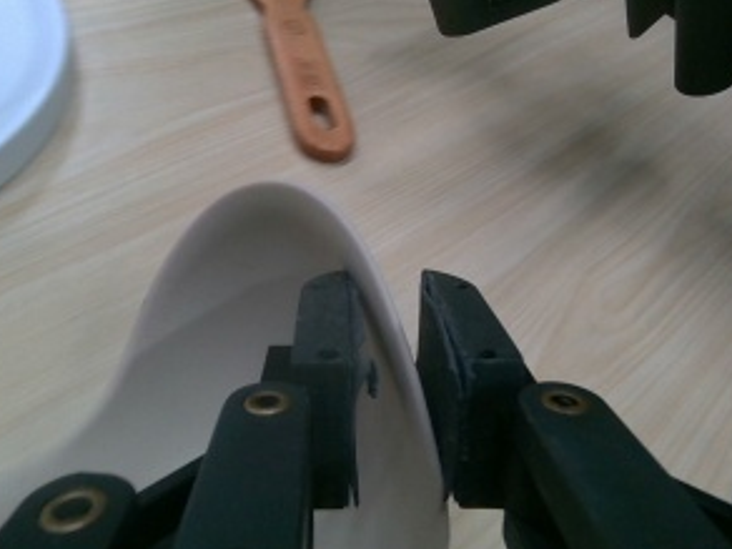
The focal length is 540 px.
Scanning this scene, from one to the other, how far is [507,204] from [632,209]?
0.064 m

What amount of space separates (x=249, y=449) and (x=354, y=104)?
19.8cm

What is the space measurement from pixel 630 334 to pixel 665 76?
211mm

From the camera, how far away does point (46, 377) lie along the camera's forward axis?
5.30 inches

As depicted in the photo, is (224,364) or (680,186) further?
(680,186)

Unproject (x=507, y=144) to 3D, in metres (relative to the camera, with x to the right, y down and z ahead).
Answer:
(0.063, -0.058, 0.248)

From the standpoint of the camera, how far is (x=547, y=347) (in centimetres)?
18.7

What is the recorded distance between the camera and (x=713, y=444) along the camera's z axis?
0.183m

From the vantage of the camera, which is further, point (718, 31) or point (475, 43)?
point (475, 43)

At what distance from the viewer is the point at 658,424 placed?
18.1cm

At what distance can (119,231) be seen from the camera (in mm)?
166

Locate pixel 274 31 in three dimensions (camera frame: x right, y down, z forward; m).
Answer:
(-0.040, -0.106, 0.235)

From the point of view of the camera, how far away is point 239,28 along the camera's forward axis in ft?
0.805

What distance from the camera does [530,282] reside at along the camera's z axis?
0.664 ft

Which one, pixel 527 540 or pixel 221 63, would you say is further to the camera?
pixel 221 63

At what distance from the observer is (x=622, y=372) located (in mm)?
190

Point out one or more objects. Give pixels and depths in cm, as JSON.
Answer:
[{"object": "light wooden handle", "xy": [302, 68], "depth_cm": 22.5}]

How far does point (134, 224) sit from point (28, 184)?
36 millimetres
